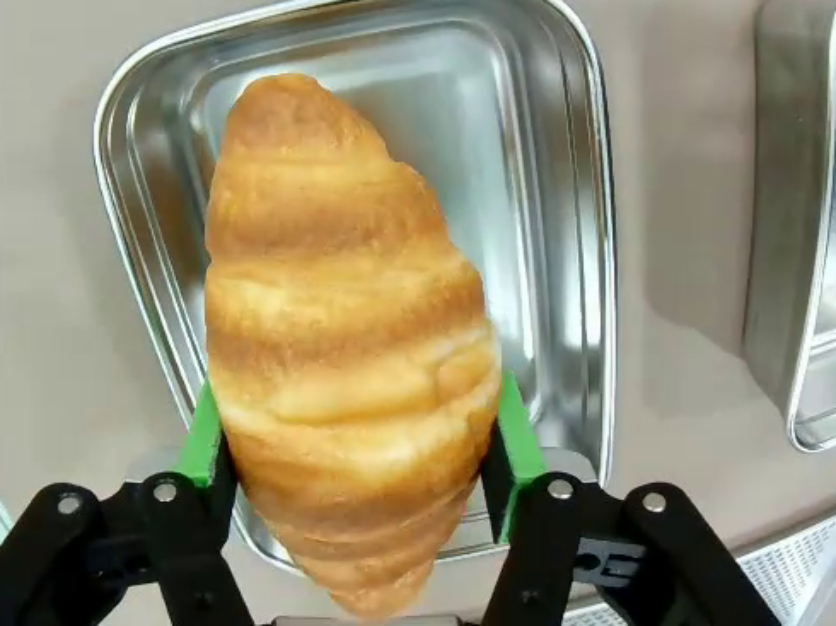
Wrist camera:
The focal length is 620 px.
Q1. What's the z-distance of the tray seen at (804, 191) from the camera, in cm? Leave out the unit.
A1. 16.5

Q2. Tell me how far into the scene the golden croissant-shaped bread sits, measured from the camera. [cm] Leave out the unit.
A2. 10.4

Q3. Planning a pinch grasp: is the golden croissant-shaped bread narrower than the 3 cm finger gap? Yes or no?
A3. No.

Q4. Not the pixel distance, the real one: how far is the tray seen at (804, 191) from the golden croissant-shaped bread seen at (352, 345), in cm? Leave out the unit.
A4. 16.2

